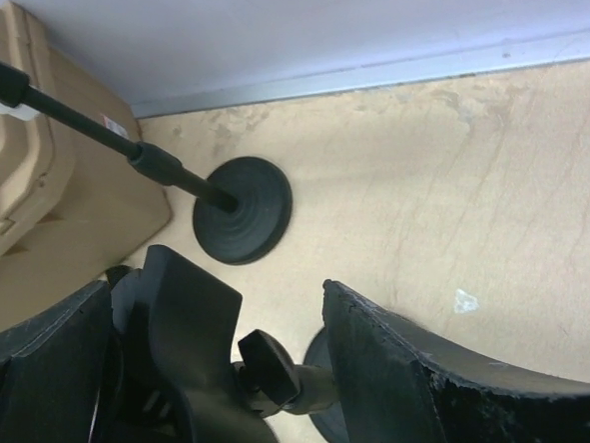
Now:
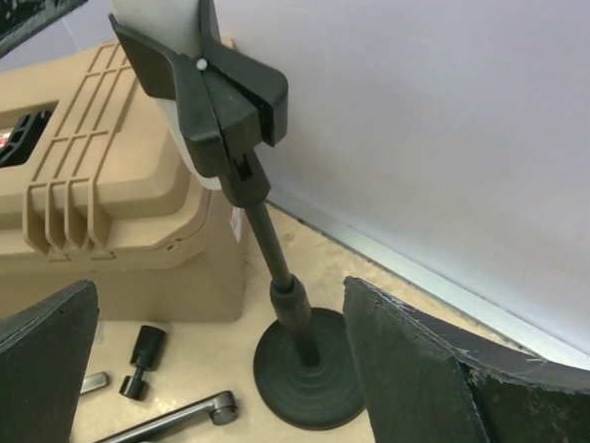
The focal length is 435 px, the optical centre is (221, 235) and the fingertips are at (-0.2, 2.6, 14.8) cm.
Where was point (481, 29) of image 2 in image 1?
out of view
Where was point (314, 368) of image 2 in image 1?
[236, 211]
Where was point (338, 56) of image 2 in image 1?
out of view
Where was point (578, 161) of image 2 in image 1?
out of view
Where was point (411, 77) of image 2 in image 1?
out of view
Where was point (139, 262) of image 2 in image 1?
[33, 213]
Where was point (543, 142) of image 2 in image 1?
out of view
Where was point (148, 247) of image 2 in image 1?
[23, 195]
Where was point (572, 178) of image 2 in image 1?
out of view
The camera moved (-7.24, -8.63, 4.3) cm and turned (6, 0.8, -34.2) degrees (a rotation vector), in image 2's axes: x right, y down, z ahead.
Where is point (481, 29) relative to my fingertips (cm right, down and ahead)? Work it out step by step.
Same point in image 1: out of view, so can't triangulate
Depth by eye ~ 22.7 cm
Right of the camera ~ 13.8 cm
Down from the camera ~ -10.9 cm
From the fingertips = (right, down, depth) - fingertips = (13.8, -10.9, 22.7) - (-0.2, 2.6, 14.8) = (14.0, -13.5, 7.9) cm
Between the fingers? no
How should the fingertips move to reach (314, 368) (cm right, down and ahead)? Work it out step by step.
Same point in image 1: (236, 211)
Lens distortion: small
Without the rotation = (236, 211) rotated by (-6, -0.8, 34.2) degrees = (228, 265)
Shift in y = 265 - 368 = -103 px
Pixels from centre = 265 - 235 = 30 px
Depth = (focal length * move down - pixels from centre * move ahead) / shift = (435 * (-8.63) - 30 * 4.3) / (-103) = (-3754.05 - 129) / (-103) = -3883.05 / (-103) = 37.7 cm
Right of the camera = (x - centre x) * depth / focal length = (314 - 221) * 37.7 / 435 = 8.1 cm
Down from the camera = (y - centre y) * depth / focal length = (368 - 235) * 37.7 / 435 = 11.5 cm
From the fingertips = (right, down, depth) - fingertips = (8.1, 11.5, 37.7) - (-0.2, 2.6, 14.8) = (8.3, 8.9, 22.9) cm
Between the fingers? no
